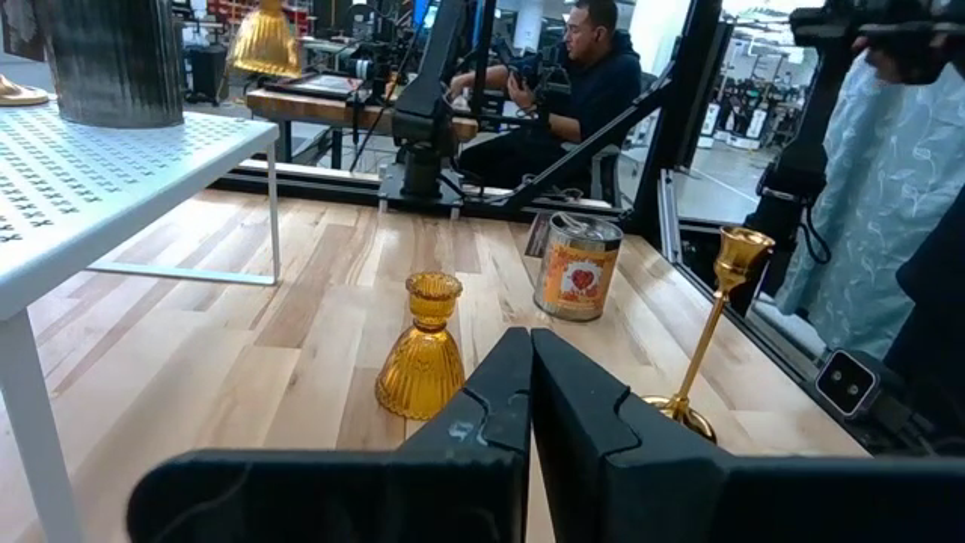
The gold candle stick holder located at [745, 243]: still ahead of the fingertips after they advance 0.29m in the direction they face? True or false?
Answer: False.
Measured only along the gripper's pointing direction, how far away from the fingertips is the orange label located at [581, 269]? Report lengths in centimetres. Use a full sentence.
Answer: The along-axis distance from the fingertips to the orange label located at [581, 269] works out to 36.4cm.
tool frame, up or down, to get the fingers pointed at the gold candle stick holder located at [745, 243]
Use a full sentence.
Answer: To aim directly at the gold candle stick holder located at [745, 243], the end effector must shift, in its own frame, down.
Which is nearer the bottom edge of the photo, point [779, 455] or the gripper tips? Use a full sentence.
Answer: Point [779, 455] is nearer the bottom of the photo than the gripper tips.
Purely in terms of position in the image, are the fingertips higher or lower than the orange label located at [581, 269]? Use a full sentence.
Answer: In the image, the fingertips appear lower than the orange label located at [581, 269].
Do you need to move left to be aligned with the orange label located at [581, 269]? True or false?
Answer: False.
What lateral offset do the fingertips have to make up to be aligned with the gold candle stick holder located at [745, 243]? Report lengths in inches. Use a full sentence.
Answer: The lateral offset of the gold candle stick holder located at [745, 243] from the gripper fingertips is 5.9in right.
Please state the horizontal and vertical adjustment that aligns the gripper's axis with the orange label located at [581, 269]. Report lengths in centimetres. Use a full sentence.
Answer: Aligning the claw with the orange label located at [581, 269] in the tool frame takes 8.3cm right and 10.5cm down.
